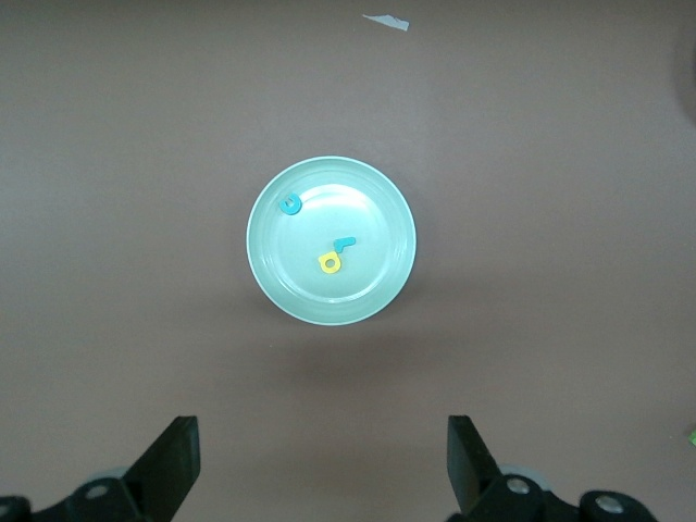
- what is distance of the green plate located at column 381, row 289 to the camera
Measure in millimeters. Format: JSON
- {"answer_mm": 508}
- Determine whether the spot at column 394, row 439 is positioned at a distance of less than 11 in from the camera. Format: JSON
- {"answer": false}
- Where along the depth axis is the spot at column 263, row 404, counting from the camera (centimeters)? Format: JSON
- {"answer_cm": 54.3}
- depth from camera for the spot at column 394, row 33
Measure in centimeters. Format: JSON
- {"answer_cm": 48.6}
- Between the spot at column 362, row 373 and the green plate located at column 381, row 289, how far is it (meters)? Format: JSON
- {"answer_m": 0.114}
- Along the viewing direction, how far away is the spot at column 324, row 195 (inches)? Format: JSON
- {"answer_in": 19.9}
